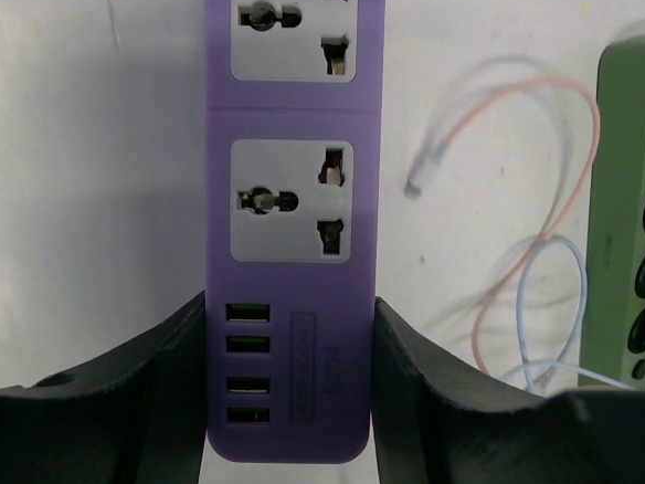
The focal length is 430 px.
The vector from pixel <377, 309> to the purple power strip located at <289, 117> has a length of 2.3 inches.
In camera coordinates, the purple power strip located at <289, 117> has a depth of 4.5 inches.
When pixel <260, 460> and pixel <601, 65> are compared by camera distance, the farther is pixel <601, 65>.
